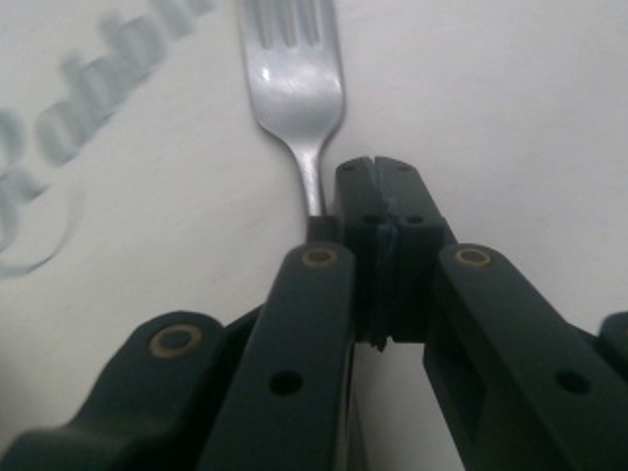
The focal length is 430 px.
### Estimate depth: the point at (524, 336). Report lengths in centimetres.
Looks like 5.9 cm.

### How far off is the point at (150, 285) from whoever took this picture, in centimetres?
10.5 cm from the camera.

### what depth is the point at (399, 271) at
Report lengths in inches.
The camera is 3.3 in from the point at (399, 271).

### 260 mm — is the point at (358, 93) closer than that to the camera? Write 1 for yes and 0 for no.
1

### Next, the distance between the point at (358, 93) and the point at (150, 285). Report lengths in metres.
roughly 0.070 m

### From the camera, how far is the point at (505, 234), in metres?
The camera is 0.110 m from the point at (505, 234).

